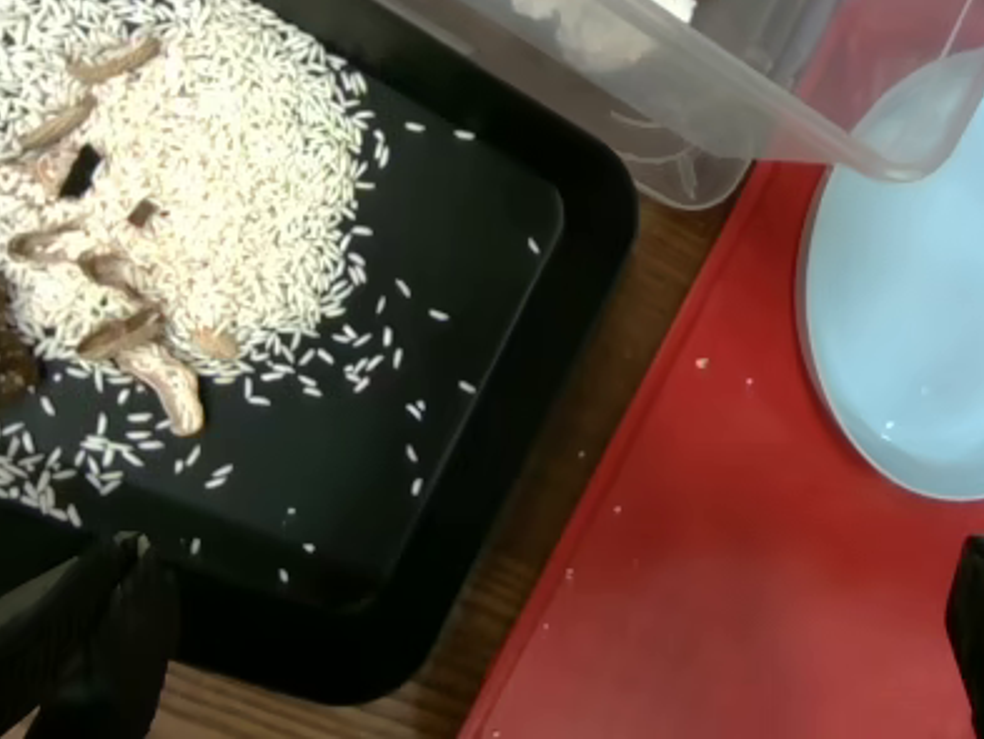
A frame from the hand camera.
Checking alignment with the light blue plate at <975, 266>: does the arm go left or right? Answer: right
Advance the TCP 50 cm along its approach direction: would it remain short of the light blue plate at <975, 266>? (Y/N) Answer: N
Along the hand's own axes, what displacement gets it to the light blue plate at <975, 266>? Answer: right by 17.9 cm, down by 7.3 cm, forward by 25.1 cm
